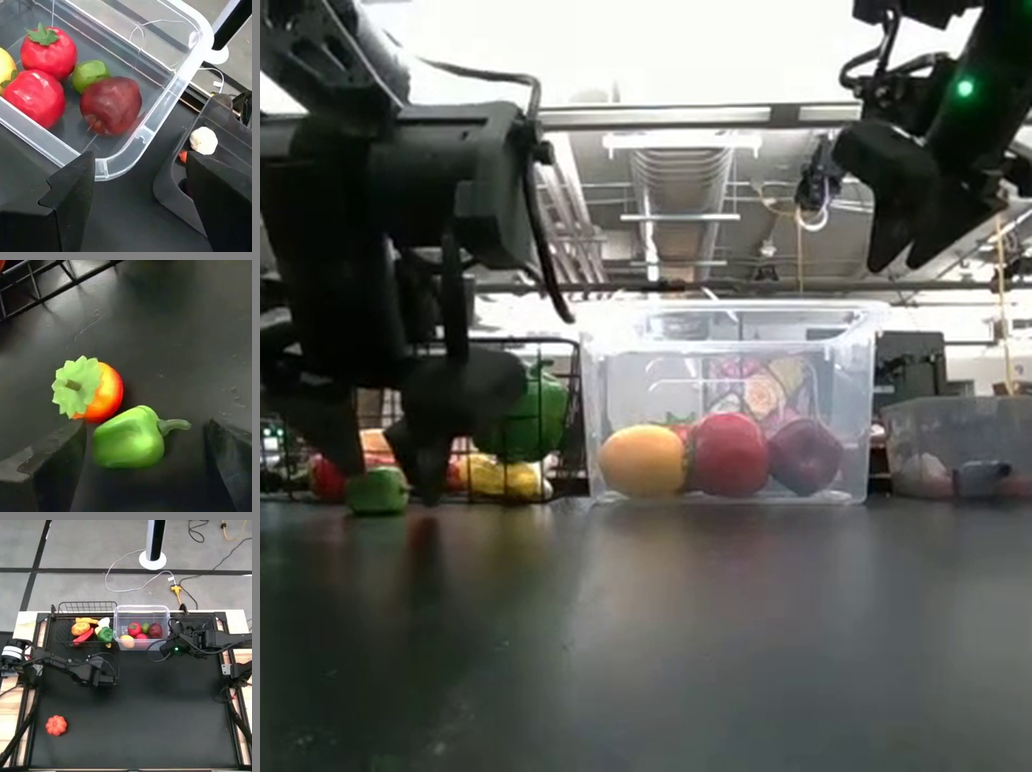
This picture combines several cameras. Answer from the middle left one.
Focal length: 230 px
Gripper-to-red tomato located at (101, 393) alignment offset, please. 2.2 cm left and 1.7 cm up.
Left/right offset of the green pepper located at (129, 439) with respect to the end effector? About 0.9 cm left.
